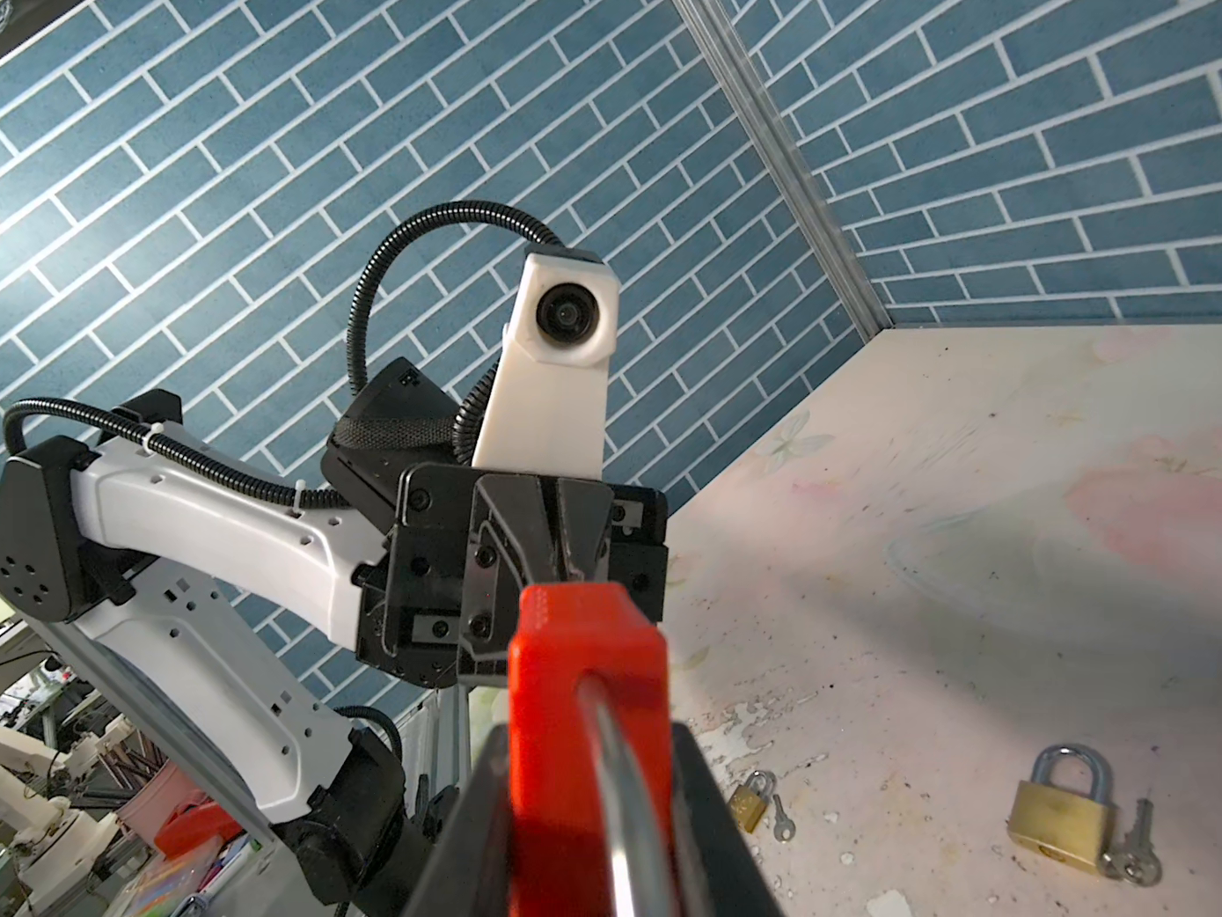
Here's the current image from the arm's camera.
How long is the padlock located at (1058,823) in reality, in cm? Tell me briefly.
Somewhere around 5.5 centimeters.
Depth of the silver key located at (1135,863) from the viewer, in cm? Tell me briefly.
Depth: 25.3 centimeters.
